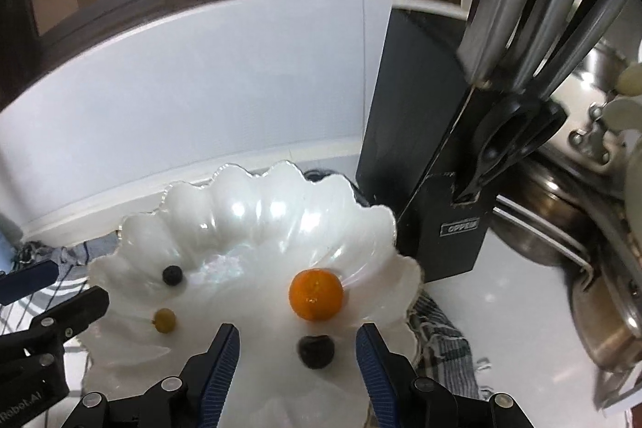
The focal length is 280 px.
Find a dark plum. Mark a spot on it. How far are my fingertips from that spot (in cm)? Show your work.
Where the fingertips would meet: pixel (300, 331), depth ≈ 12.9 cm
Dark plum: pixel (315, 352), depth ≈ 20.4 cm
Forward = object depth - fingertip depth = 20.4 - 12.9 = 7.5 cm
Right of the fingertips ≈ 1.2 cm
Down from the fingertips ≈ 3.8 cm
Total distance = sqrt(forward^2 + right^2 + down^2) = sqrt(7.5^2 + 1.2^2 + 3.8^2) = 8.5 cm
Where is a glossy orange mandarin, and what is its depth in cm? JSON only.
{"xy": [315, 294], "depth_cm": 22.0}
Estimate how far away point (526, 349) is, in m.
0.198
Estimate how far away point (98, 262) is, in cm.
22.5
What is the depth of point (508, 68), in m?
0.097
